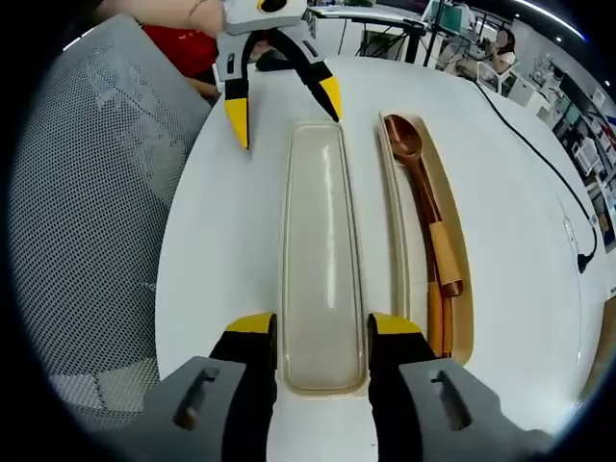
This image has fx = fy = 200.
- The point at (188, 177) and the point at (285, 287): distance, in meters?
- ~0.16 meters.
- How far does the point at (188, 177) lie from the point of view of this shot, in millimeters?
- ~181 millimeters.
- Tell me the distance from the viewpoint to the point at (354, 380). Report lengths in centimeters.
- ~10 centimeters.
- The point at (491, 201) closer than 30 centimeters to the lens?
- Yes.
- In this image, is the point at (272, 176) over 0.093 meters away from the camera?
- Yes.
